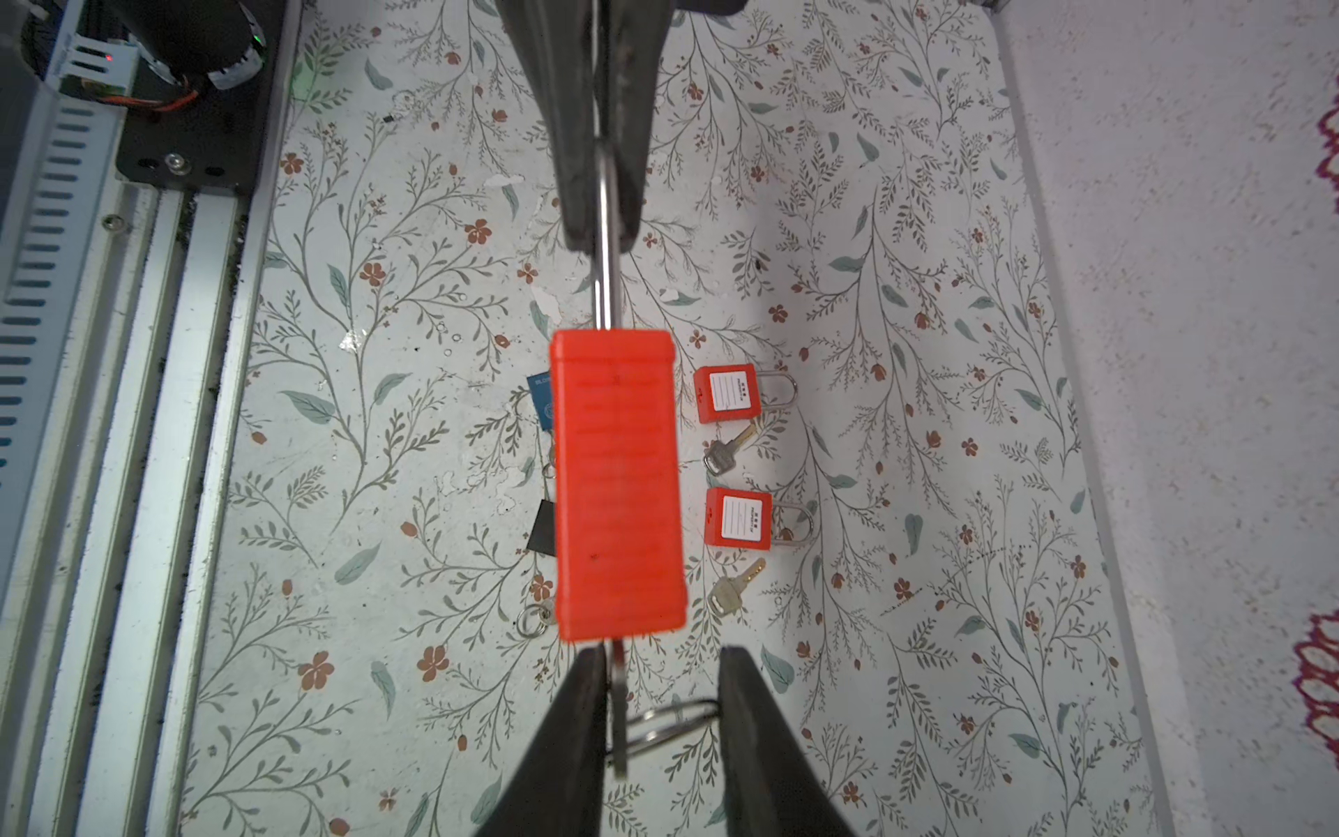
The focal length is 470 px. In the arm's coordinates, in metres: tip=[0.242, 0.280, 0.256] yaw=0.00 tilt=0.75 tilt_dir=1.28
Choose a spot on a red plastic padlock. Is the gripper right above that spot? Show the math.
Red plastic padlock: pixel (615, 479)
Where the gripper would land: (567, 574)
Offset right in the image ≈ -0.014 m, ignoring height (the point only appears right of the landing spot because of the viewpoint)
Offset up in the image ≈ 0.034 m
Image right, in the arm's axes = (cos(yaw), sin(yaw)) = (cos(0.00), sin(0.00)) = (1.000, 0.000)
Image up, in the arm's axes = (-sin(yaw), cos(yaw)) = (0.000, 1.000)
Move = offset right × image right + offset up × image up = -0.014 × (1.000, 0.000) + 0.034 × (0.000, 1.000) = (-0.014, 0.034) m
New position = tip + move = (0.242, 0.280) + (-0.014, 0.034) = (0.228, 0.314) m
Distance to move = √((-0.014)² + 0.034²) = 0.037 m
Lined up (within 0.02 m)? 0.037 ≥ 0.02, so no
